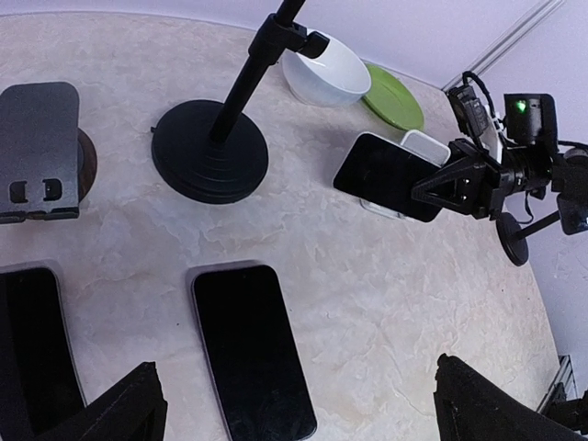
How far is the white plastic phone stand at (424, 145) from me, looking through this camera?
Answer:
~0.330 m
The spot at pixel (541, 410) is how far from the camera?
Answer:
~0.393 m
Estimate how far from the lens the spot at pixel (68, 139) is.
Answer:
~0.184 m
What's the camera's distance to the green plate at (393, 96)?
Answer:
~0.517 m
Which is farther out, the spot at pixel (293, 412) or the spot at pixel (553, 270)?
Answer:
the spot at pixel (553, 270)
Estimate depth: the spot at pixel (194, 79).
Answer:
~0.327 m
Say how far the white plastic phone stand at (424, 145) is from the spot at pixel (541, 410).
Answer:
~0.522 m
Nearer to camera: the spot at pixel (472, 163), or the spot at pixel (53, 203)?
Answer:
the spot at pixel (53, 203)
